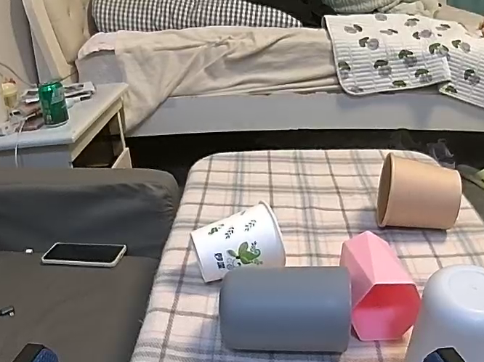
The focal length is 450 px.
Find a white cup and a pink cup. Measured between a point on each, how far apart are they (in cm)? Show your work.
White cup: pixel (245, 239), depth ≈ 42.7 cm
Pink cup: pixel (386, 298), depth ≈ 34.9 cm
Gap in the image plane ≈ 12.3 cm
Depth gap = 42.7 - 34.9 = 7.8 cm
Straight-line distance = √(gap in the image plane² + depth gap²) = √(12.3² + 7.8²) = 14.6 cm
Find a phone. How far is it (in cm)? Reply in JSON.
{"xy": [67, 252], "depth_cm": 84.8}
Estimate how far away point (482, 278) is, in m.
0.279
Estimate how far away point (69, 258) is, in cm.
83.3
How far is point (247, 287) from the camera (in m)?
0.347
